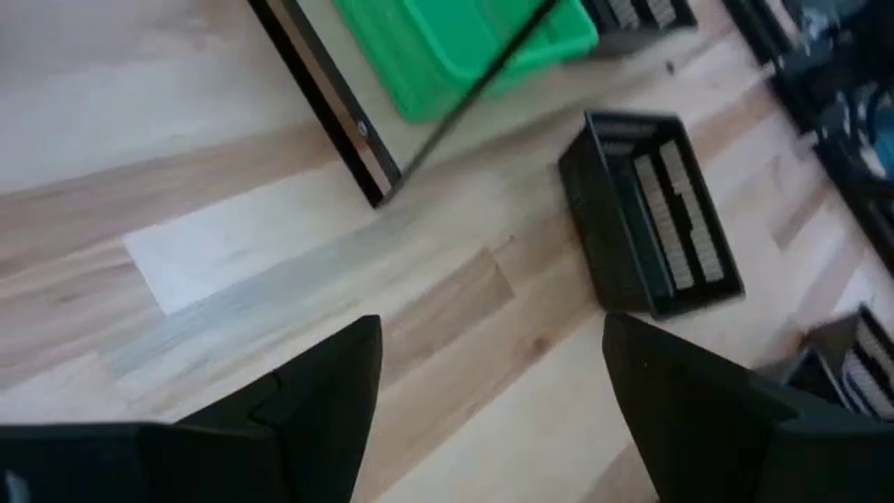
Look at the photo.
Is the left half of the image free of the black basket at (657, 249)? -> yes
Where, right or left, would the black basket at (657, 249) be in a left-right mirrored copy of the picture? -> left
